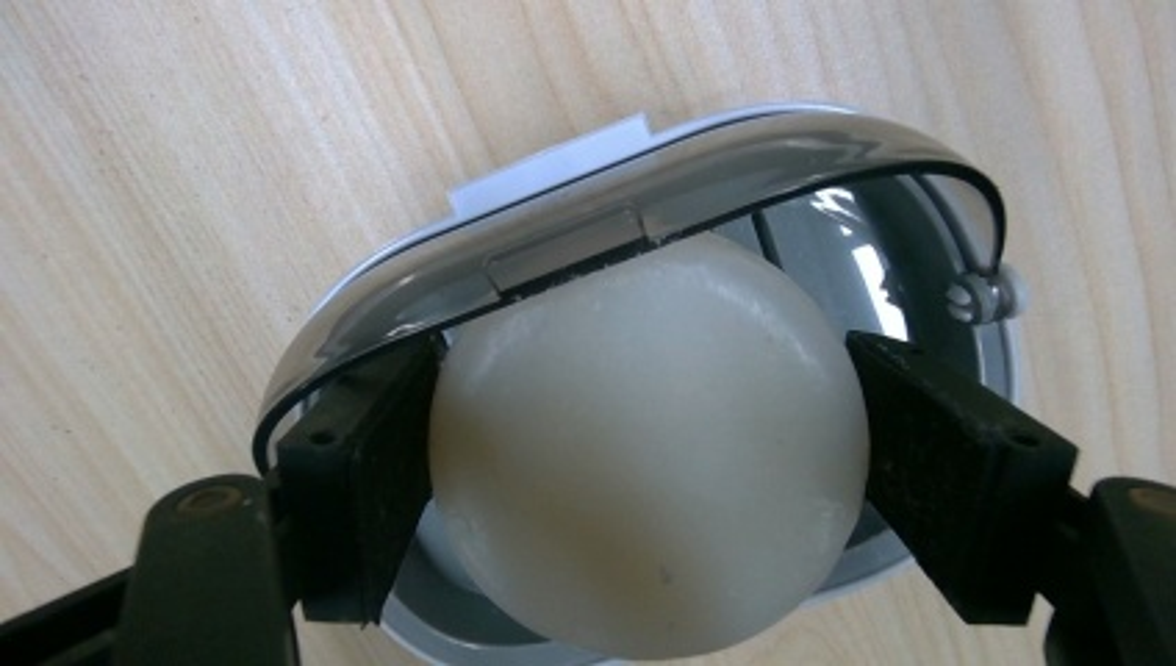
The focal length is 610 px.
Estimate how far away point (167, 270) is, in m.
0.145
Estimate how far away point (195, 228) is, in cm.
14.3
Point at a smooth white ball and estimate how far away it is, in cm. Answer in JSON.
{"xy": [650, 437], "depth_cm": 7.7}
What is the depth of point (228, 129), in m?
0.136
